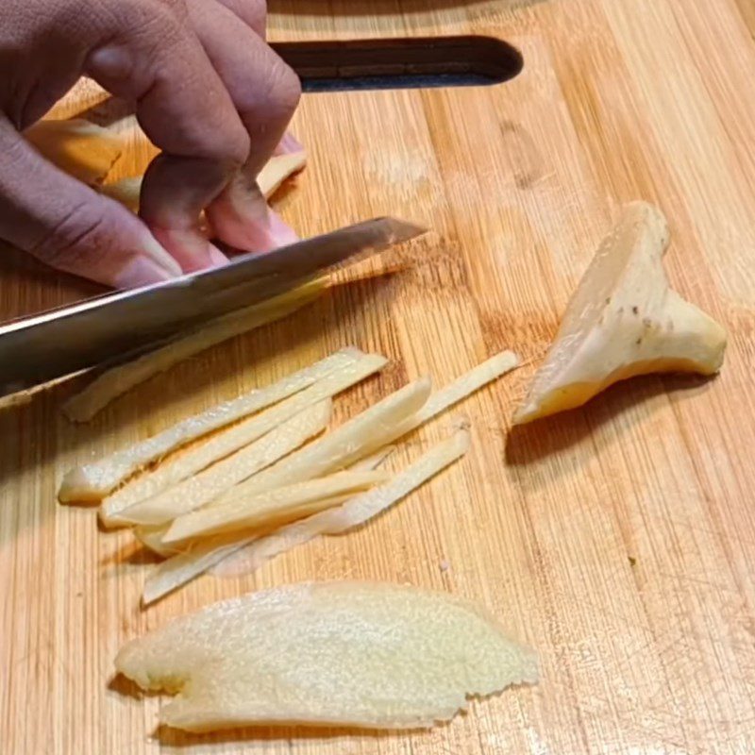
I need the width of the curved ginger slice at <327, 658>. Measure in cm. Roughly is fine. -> 3 centimeters, roughly.
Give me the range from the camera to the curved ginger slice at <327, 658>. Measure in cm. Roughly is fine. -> That's 33 centimeters.
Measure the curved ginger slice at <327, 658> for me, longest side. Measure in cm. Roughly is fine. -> I'd guess 9 centimeters.
